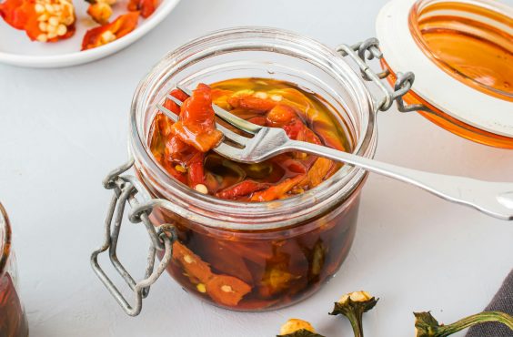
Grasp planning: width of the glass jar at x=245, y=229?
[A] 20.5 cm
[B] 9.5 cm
[B]
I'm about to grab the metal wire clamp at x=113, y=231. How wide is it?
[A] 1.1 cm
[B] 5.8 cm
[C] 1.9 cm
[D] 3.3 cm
[D]
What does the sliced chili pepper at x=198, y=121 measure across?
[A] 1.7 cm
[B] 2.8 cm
[A]
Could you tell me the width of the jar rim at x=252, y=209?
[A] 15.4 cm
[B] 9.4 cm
[B]
